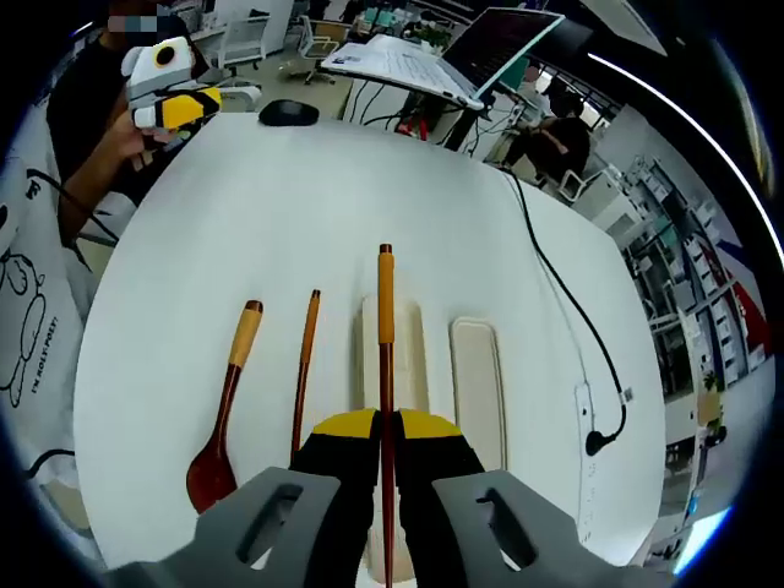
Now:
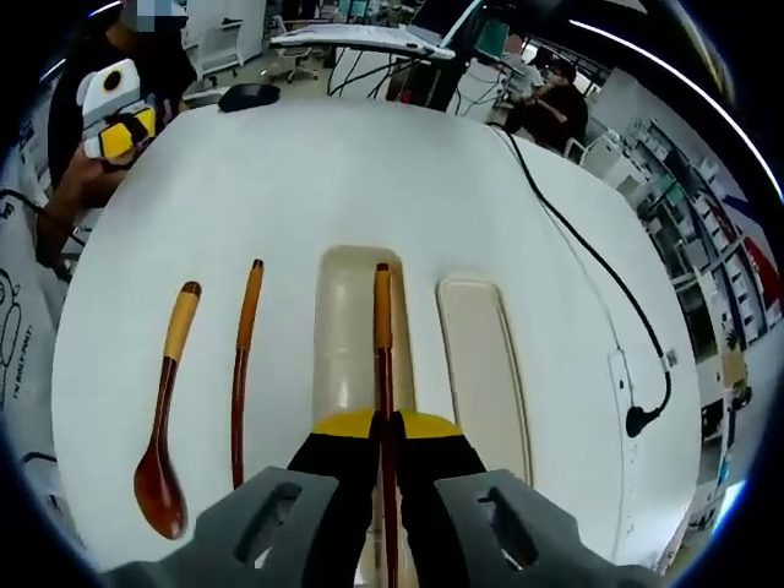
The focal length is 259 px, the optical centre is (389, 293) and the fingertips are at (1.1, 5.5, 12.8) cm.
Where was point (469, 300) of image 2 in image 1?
[473, 339]
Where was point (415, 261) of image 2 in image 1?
[433, 302]
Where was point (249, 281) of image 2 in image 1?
[309, 308]
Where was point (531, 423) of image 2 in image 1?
[509, 442]
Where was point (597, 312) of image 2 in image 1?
[570, 350]
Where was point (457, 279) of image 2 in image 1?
[464, 320]
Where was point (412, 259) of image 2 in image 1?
[429, 300]
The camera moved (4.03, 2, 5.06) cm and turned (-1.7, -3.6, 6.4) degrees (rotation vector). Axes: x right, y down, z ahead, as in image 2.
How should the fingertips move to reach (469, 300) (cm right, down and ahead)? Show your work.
Match in image 1: (473, 339)
Lens distortion: too large to triangulate
Estimated depth ≈ 18.8 cm
Right of the camera ≈ 6.0 cm
Down from the camera ≈ 0.5 cm
From the fingertips = (right, down, depth) - fingertips = (6.0, 0.5, 18.8) - (1.1, 5.5, 12.8) = (4.9, -5.0, 6.0) cm
If I closed now, would that point be between the fingertips? no
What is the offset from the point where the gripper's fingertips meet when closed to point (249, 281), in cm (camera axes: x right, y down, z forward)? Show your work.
Match in image 1: (309, 308)
Lens distortion: too large to triangulate
Estimated depth ≈ 15.0 cm
Right of the camera ≈ -9.1 cm
Down from the camera ≈ -0.8 cm
From the fingertips = (right, down, depth) - fingertips = (-9.1, -0.8, 15.0) - (1.1, 5.5, 12.8) = (-10.2, -6.3, 2.2) cm
If I closed now, would that point be between the fingertips? no
